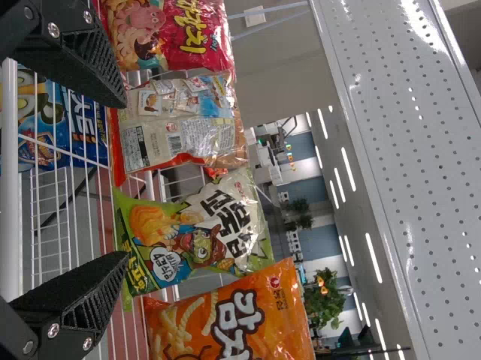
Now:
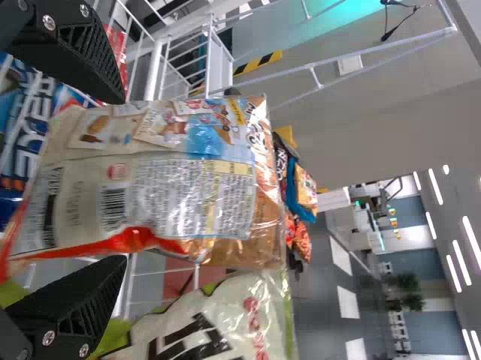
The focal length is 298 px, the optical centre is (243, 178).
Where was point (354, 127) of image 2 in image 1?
[260, 76]
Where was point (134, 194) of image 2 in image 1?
[184, 138]
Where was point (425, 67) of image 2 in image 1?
[313, 26]
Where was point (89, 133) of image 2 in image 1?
[148, 106]
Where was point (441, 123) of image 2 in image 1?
[324, 73]
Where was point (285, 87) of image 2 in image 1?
hidden
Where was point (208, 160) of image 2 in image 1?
[213, 118]
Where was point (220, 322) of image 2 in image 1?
[228, 191]
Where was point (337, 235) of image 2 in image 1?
hidden
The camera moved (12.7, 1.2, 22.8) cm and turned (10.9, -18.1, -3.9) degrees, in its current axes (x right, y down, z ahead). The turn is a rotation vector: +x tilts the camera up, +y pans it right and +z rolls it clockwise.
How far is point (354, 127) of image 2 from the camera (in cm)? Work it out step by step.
Match in image 1: (260, 76)
Lens distortion: small
Without the rotation = (260, 76) rotated by (-10.9, 18.1, 3.9) degrees = (362, 136)
Shift in y = 136 - 127 = 9 px, too small to triangulate
Depth ≈ 149.2 cm
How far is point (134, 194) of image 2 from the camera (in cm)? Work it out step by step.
Match in image 1: (184, 138)
Lens distortion: small
Without the rotation = (184, 138) rotated by (-10.9, 18.1, 3.9) degrees = (280, 195)
Shift in x = 280 - 134 = 146 px
Pixels from centre = 280 - 243 = 37 px
Depth = (focal length · move right - pixels from centre · move ahead) / shift = (298 · 12.7 - 37 · 22.8) / 146 = (3784.6 - 843.6) / 146 = 2941 / 146 = 20.1 cm
